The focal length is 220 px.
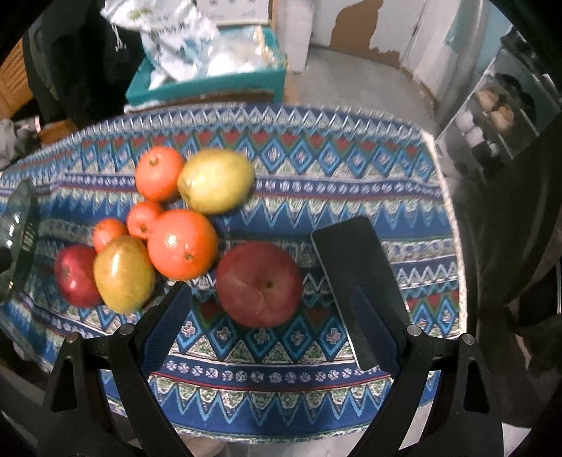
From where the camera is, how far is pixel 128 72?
39.7 cm

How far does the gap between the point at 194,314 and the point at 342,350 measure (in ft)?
0.50

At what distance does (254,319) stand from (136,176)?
0.620 feet

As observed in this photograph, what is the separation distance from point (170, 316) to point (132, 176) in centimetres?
23.9

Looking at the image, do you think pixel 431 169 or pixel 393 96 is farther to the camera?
pixel 393 96

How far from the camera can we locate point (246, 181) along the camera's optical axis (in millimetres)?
205

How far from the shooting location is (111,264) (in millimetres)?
142

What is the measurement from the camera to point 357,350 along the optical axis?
0.579 feet

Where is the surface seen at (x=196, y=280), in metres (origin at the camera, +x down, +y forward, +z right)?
(0.054, 0.210, -0.078)

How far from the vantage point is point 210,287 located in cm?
20.8

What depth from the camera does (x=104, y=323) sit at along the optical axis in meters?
0.17

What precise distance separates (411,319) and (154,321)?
0.23 m

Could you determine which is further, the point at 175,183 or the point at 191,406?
the point at 175,183

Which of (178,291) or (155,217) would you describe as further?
(155,217)

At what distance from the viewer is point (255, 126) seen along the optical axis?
0.26m

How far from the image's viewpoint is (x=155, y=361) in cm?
6.5

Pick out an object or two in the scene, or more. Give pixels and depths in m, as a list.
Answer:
- bigger red apple [259,283]: 0.156 m

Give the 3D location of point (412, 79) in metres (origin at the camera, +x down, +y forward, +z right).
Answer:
(-1.063, 1.032, 1.007)
